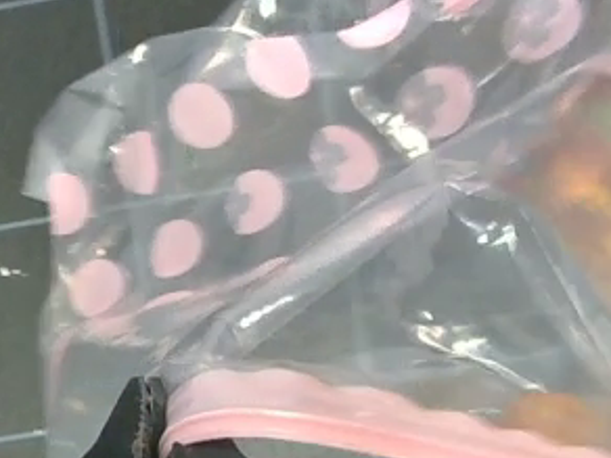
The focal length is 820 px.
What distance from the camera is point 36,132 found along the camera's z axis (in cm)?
40.3

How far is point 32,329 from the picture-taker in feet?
1.33

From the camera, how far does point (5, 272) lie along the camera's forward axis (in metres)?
0.40

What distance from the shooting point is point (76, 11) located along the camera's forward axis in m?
0.41

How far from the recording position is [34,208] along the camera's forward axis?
404mm

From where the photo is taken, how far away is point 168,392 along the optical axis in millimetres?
139

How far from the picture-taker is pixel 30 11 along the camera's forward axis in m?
0.40

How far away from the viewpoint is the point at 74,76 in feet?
1.33
